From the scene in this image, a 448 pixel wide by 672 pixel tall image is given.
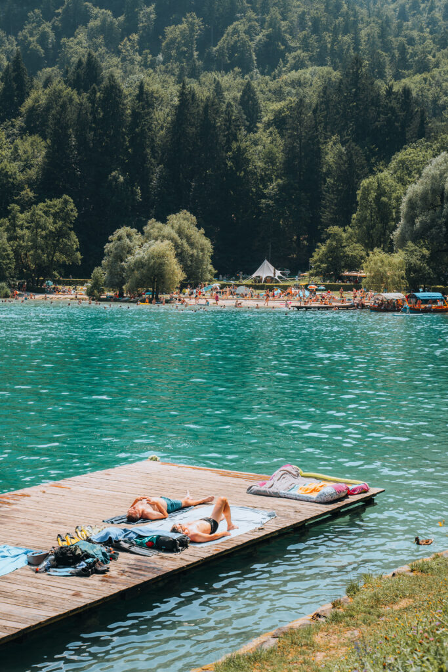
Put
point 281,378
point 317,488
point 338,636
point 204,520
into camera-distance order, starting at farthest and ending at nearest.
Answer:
point 281,378 > point 317,488 > point 204,520 > point 338,636

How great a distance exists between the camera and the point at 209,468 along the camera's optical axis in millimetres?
17047

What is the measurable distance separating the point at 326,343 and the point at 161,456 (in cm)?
3076

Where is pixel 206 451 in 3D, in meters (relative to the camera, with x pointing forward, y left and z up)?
(19.91, 0.47, -3.06)

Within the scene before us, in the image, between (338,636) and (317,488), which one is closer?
(338,636)

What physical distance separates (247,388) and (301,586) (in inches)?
788

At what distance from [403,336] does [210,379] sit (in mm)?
23832

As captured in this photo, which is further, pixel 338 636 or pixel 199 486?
pixel 199 486

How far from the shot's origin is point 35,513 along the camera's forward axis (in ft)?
42.0

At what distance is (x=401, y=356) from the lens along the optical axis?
4169cm

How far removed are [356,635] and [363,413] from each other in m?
17.2

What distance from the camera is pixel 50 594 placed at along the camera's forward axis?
31.3 feet

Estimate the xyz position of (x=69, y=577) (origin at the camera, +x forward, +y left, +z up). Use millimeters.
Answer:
(10094, 2069, -3244)

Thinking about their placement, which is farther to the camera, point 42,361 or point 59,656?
point 42,361

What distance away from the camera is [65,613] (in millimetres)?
9000

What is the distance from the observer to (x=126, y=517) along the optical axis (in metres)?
12.4

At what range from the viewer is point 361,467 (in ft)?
58.7

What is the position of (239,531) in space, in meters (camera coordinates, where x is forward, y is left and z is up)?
(12.02, -0.25, -3.12)

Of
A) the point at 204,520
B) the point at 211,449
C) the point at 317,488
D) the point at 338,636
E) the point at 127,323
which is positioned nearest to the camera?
the point at 338,636

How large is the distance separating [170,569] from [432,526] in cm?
547

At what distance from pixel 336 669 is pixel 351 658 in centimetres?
27

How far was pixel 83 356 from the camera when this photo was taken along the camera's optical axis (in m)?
42.0

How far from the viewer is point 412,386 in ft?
103
